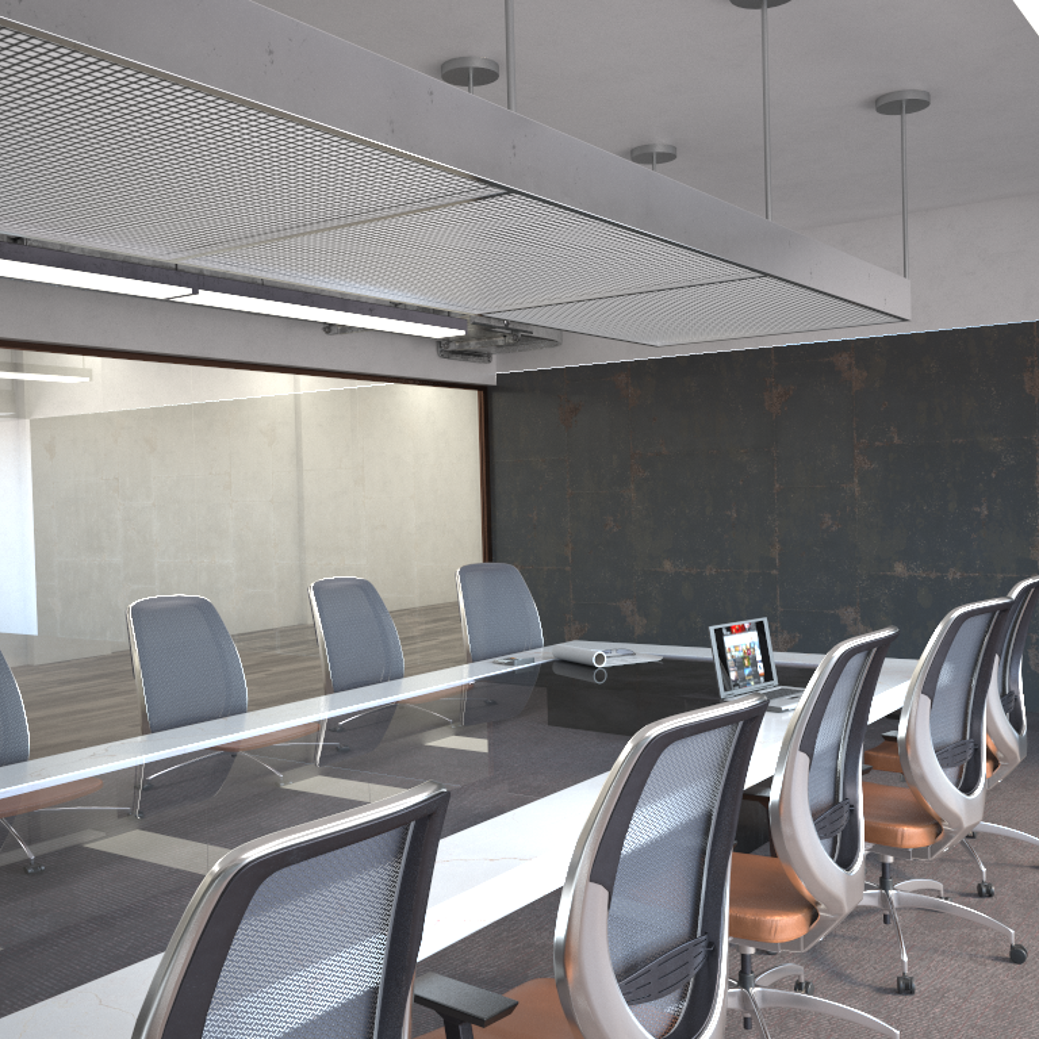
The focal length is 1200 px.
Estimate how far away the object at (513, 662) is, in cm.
547.1
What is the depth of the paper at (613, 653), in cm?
550.7
